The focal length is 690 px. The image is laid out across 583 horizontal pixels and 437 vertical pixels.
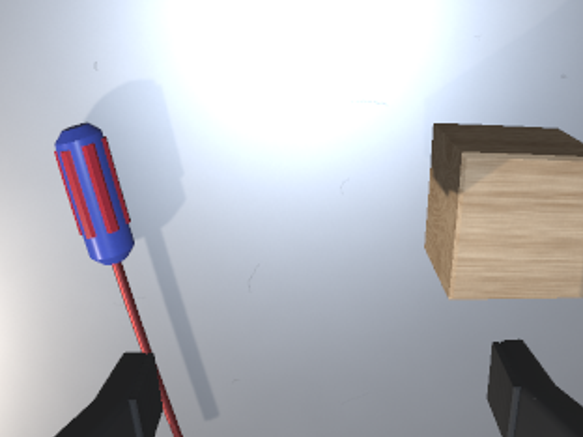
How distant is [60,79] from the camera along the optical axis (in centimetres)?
19.0

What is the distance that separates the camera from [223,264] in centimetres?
20.8

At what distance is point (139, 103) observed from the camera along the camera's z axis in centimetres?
19.2

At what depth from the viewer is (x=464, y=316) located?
21.3 centimetres
